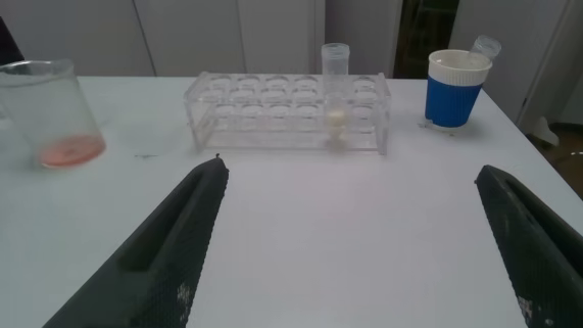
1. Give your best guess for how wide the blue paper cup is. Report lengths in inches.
2.5 inches
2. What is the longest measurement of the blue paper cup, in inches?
4.1 inches
